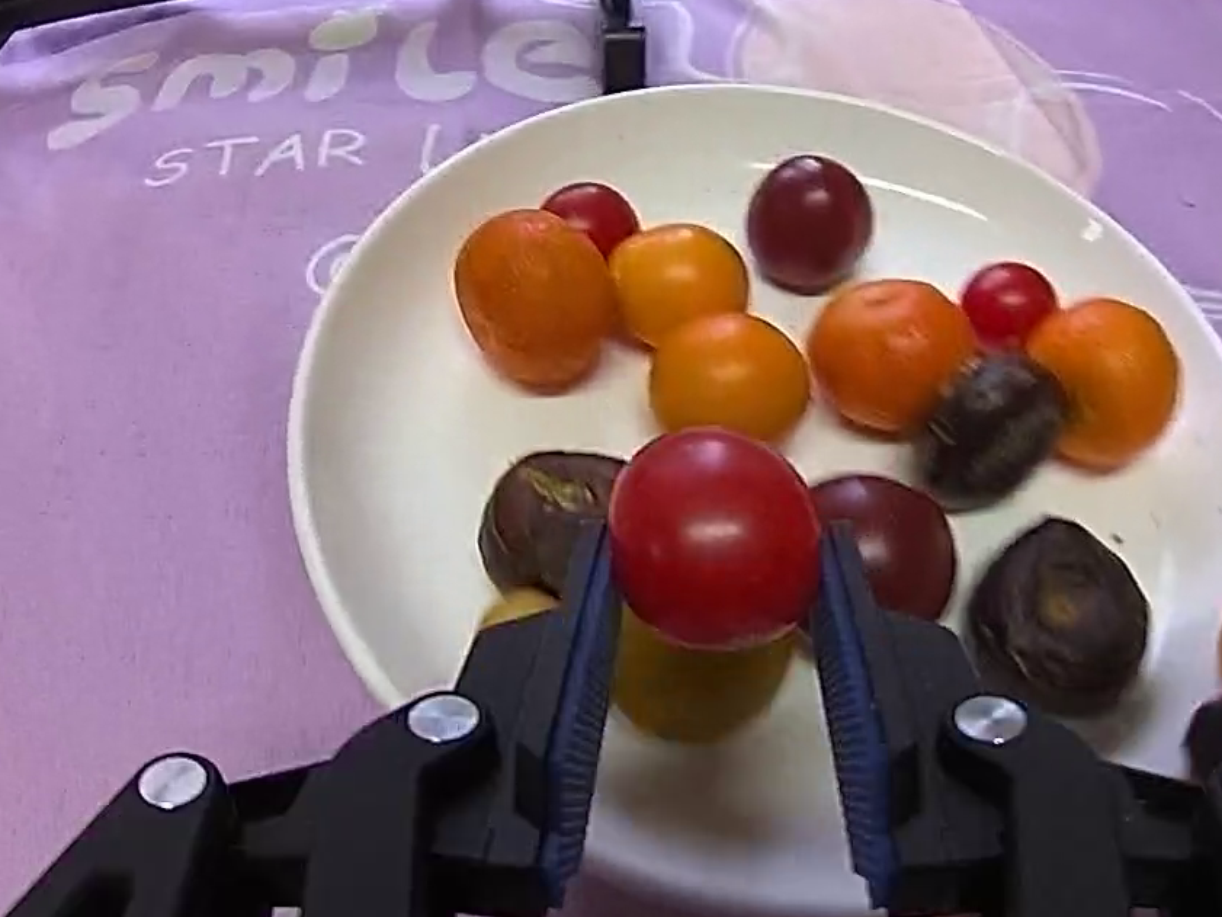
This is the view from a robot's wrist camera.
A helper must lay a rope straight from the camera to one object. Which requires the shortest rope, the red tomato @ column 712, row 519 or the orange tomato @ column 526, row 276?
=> the red tomato
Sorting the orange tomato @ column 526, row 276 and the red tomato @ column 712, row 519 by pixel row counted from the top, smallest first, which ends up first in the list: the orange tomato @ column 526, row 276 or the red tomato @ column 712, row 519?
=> the orange tomato
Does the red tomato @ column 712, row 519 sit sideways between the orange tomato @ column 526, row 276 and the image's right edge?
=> yes
